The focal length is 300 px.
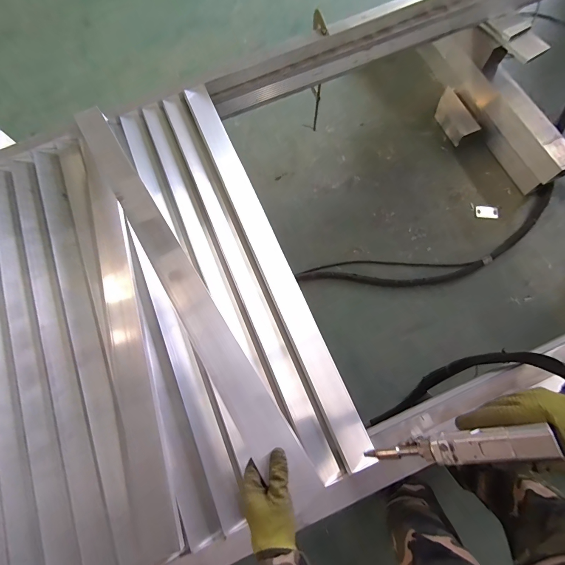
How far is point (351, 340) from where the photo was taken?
3.934 ft

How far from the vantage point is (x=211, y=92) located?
1046 mm

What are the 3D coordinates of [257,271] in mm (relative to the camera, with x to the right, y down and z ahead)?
(-70, -32, 852)

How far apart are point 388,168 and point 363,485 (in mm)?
1266

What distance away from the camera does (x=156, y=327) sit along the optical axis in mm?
806

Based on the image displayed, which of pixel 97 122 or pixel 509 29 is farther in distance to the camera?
pixel 509 29

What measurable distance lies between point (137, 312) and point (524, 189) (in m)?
1.608

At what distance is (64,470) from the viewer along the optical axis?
0.721 metres

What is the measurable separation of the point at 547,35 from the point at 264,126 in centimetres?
160.4

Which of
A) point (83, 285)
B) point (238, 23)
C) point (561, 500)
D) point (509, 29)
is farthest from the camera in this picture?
point (238, 23)

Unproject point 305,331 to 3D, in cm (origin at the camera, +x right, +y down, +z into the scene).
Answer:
(6.0, 12.6, 78.3)

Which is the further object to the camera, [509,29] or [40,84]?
[40,84]

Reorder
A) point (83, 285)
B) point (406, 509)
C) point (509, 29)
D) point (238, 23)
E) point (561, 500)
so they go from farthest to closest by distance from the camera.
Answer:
point (238, 23), point (509, 29), point (83, 285), point (406, 509), point (561, 500)

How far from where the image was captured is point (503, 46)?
1.207 metres

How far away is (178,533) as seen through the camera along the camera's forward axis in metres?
0.649

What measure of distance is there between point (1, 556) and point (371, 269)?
132.9 cm

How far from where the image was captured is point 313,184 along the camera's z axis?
142.5cm

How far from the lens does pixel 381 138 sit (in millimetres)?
1432

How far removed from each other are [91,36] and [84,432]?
2.026m

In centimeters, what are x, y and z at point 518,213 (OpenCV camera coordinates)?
(101.8, -29.8, 131.0)

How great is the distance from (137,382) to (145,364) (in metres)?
0.046

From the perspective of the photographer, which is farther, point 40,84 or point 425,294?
point 40,84

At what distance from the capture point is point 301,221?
52.43 inches
